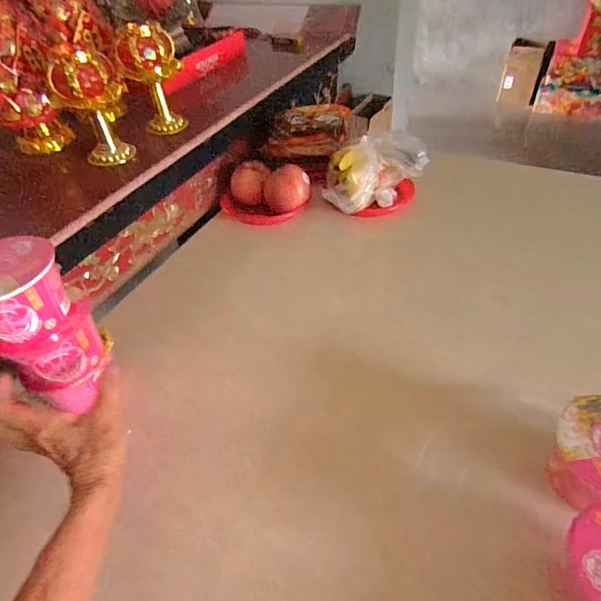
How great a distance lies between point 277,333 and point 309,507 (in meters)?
0.242

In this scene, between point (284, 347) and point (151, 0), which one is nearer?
point (284, 347)

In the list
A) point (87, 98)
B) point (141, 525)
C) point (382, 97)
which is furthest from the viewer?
point (382, 97)

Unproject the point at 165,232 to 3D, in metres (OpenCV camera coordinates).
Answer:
(-0.223, -0.112, 0.707)

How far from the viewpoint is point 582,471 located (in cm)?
35.9

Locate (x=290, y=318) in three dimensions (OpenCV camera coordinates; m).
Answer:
(-0.014, 0.026, 0.617)

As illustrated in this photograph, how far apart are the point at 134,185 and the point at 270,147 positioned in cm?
31.2

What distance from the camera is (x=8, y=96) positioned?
0.577 metres

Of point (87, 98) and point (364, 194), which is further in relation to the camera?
point (364, 194)

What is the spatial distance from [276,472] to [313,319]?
23.1 cm

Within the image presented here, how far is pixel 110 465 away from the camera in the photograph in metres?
0.363

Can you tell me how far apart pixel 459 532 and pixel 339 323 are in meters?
0.290

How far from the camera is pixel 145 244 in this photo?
67.4cm

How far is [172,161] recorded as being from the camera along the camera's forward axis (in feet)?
2.008

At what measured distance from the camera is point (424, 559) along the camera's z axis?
376 millimetres

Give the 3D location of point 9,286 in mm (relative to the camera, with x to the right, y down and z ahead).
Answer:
(-250, -12, 369)

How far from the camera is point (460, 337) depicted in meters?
0.565

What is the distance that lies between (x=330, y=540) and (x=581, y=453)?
0.232m

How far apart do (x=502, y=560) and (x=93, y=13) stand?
85.1cm

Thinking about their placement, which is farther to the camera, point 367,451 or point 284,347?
point 284,347

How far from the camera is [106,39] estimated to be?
649mm

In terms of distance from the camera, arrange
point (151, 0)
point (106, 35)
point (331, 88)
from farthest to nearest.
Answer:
point (331, 88)
point (151, 0)
point (106, 35)

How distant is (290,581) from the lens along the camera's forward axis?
373 millimetres
